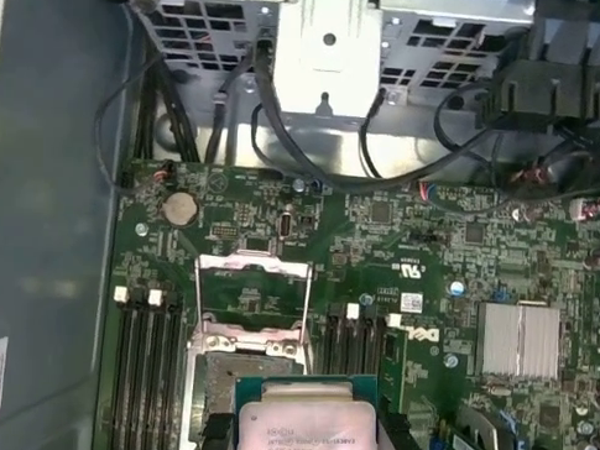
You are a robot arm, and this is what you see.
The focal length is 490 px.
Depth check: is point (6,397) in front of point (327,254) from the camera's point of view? yes
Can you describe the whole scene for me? A large circuit board sits inside a metal case, with memory slots on both sides of an open processor socket and a ribbed heatsink over to the right. Dark cables run across the top beneath some perforated metalwork. At the bottom edge, dark gripper fingers hold a processor.
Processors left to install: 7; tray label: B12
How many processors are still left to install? 7 processors
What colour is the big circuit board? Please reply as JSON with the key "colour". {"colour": "green"}
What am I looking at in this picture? It shows the inside of a computer case from above, with a processor held over a circuit board near an open socket.
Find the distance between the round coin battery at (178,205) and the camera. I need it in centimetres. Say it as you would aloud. thirty centimetres
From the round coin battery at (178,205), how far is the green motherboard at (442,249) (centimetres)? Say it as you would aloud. sixteen centimetres
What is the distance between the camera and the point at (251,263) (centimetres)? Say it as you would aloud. thirty centimetres
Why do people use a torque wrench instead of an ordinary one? It lets them tighten a bolt to a set torque, so it's neither too loose nor too tight.
